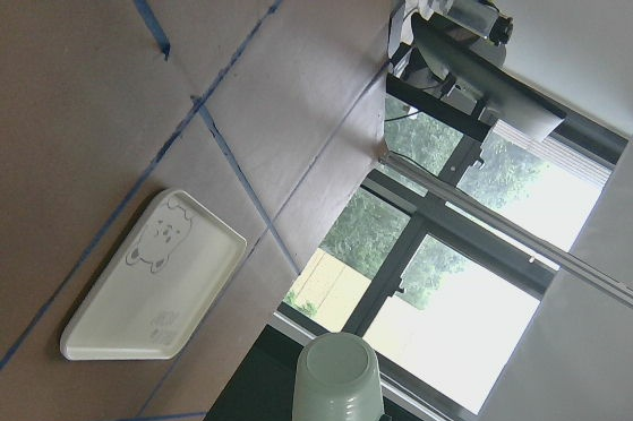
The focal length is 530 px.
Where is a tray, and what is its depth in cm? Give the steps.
Location: (162, 280)
Endpoints: (109, 359), (208, 212)
Span in pixels = √((208 − 109)² + (359 − 212)²) = 177 px
Actual span ≈ 22.5 cm
Depth = focal length × actual span ÷ span in pixels = 530 × 22.5 ÷ 177 = 67.4 cm
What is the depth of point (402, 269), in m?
2.801
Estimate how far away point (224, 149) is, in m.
0.653
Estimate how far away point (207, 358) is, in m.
1.046
